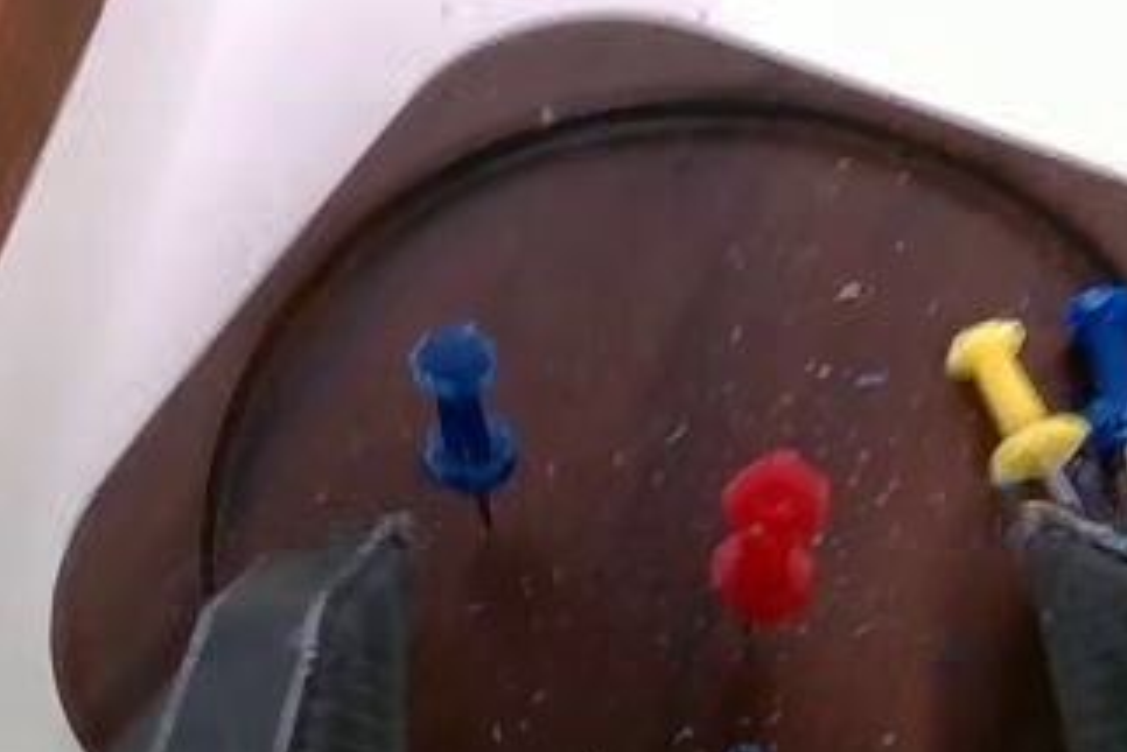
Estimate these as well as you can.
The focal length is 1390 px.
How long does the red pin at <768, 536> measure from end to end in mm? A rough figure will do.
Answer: 14 mm
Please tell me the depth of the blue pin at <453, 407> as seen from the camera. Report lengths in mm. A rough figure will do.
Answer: 102 mm
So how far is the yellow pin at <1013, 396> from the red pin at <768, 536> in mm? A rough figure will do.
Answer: 28 mm
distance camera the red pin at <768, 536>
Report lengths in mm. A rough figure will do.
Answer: 107 mm
